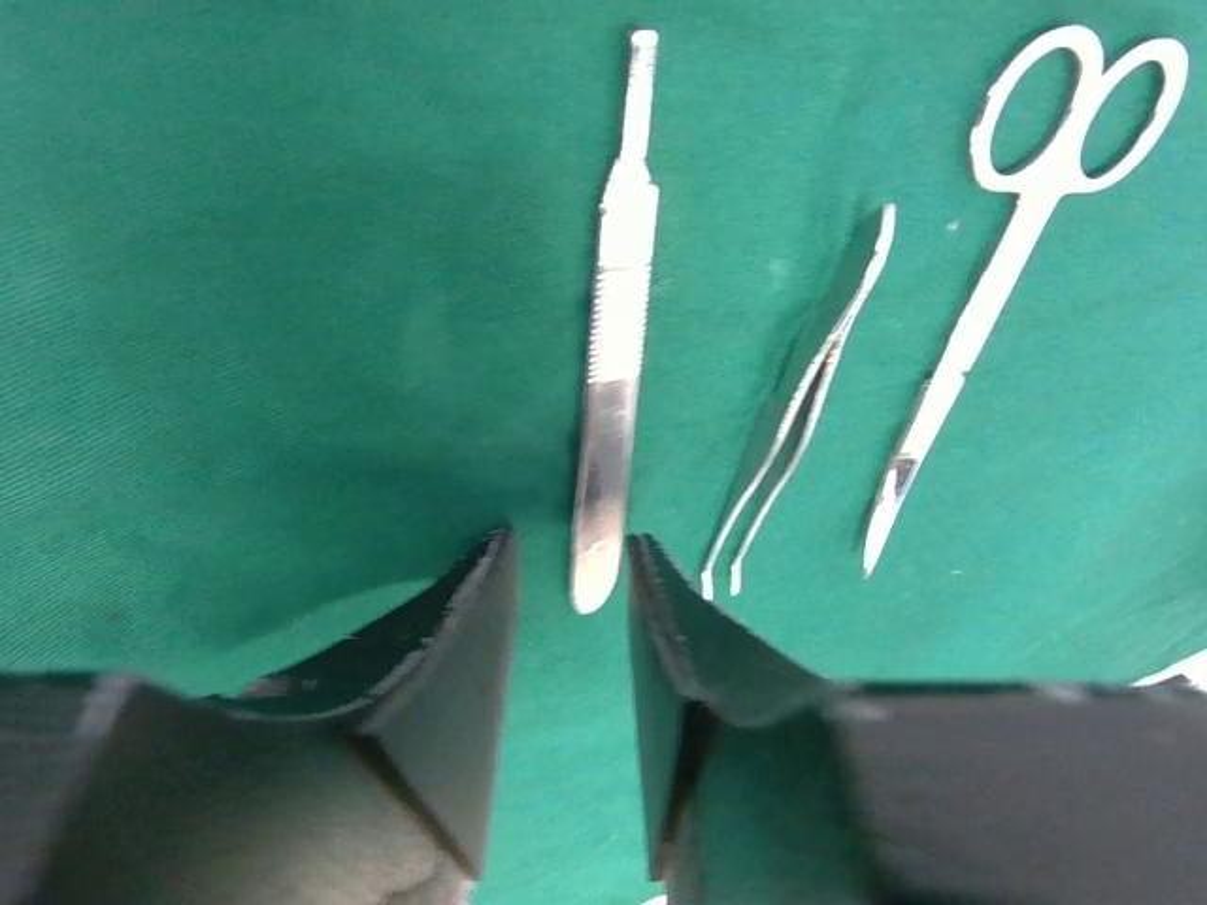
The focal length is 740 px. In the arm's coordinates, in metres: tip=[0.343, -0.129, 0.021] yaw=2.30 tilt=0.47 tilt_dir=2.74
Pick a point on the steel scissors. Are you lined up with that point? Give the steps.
Steel scissors: pixel (1053, 174)
Going straight down, the gripper lands at: (566, 531)
Offset right in the image ≈ 0.106 m
Offset up in the image ≈ 0.060 m
Image right, in the arm's axes = (cos(yaw), sin(yaw)) = (cos(2.30), sin(2.30)) = (-0.666, 0.746)
Image up, in the arm's axes = (-sin(yaw), cos(yaw)) = (-0.746, -0.666)
Move = offset right × image right + offset up × image up = 0.106 × (-0.666, 0.746) + 0.060 × (-0.746, -0.666) = (-0.115, 0.039) m
New position = tip + move = (0.343, -0.129) + (-0.115, 0.039) = (0.228, -0.090) m
Distance to move = √((-0.115)² + 0.039²) = 0.121 m
Lined up (within 0.02 m)? 0.121 ≥ 0.02, so no
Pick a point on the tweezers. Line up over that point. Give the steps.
Tweezers: pixel (789, 415)
Going straight down, the gripper lands at: (566, 531)
Offset right in the image ≈ 0.049 m
Offset up in the image ≈ 0.018 m
Image right, in the arm's axes = (cos(yaw), sin(yaw)) = (cos(2.30), sin(2.30)) = (-0.666, 0.746)
Image up, in the arm's axes = (-sin(yaw), cos(yaw)) = (-0.746, -0.666)
Move = offset right × image right + offset up × image up = 0.049 × (-0.666, 0.746) + 0.018 × (-0.746, -0.666) = (-0.046, 0.025) m
New position = tip + move = (0.343, -0.129) + (-0.046, 0.025) = (0.297, -0.104) m
Distance to move = √((-0.046)² + 0.025²) = 0.052 m
Lined up to begin with (within 0.02 m)? 0.052 ≥ 0.02, so no
